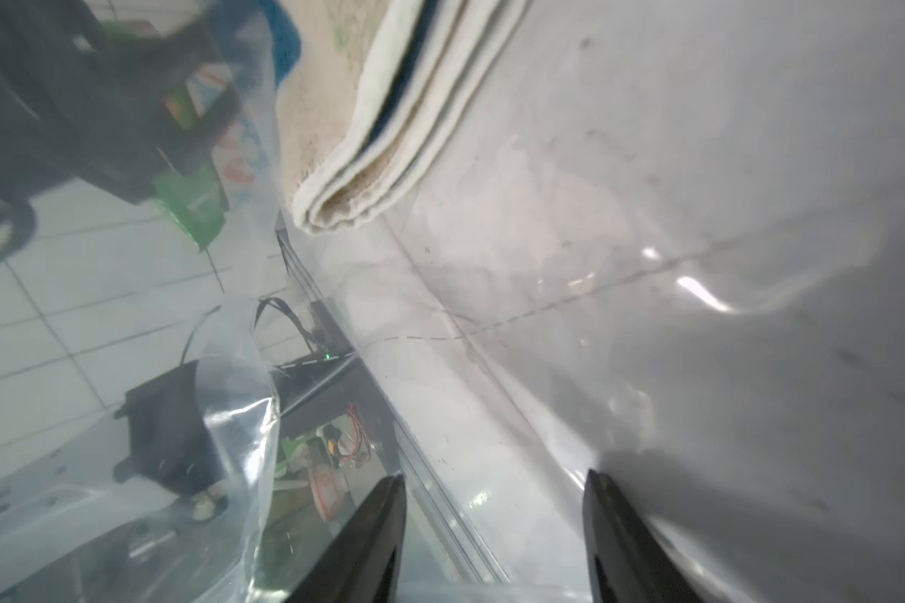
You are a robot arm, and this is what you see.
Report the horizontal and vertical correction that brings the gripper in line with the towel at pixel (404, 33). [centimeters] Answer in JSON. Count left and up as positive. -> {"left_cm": 2.0, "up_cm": 9.8}
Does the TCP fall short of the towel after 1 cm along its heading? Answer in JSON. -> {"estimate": true}
